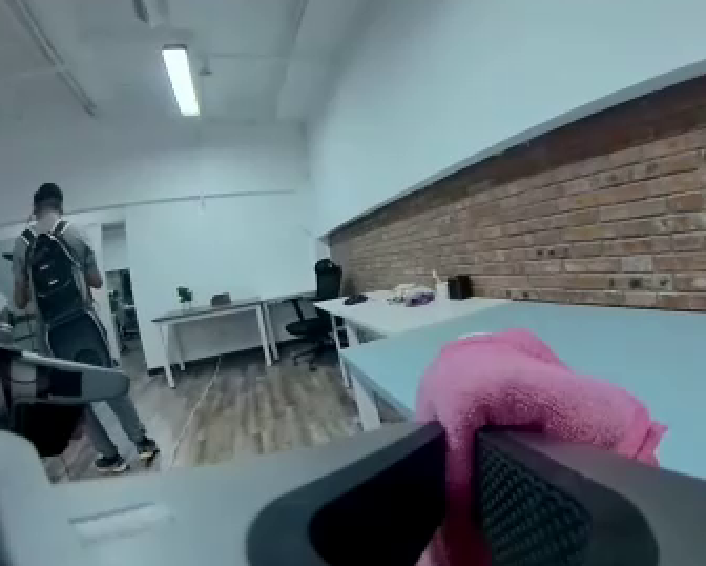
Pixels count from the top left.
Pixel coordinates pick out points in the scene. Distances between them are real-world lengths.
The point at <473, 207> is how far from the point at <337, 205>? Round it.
About 181 centimetres
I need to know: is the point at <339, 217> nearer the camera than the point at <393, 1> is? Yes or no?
No
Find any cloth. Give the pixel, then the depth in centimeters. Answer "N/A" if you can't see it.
<513, 411>, 9 centimetres
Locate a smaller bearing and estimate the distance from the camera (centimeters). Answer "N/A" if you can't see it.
N/A
